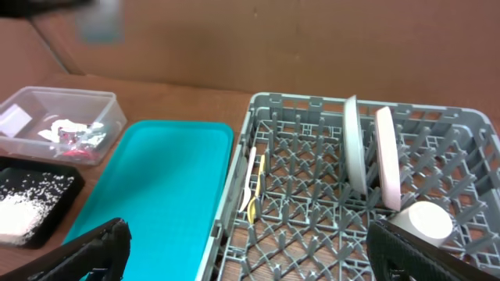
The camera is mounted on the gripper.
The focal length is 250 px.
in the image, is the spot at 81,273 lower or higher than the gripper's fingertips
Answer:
Lower.
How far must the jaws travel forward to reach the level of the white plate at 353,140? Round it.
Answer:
Approximately 28 cm.
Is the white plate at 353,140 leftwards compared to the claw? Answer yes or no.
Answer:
No.
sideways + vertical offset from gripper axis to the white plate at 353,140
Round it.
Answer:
Right: 16 cm, down: 9 cm.
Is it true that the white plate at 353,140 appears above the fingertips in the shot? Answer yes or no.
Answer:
Yes.
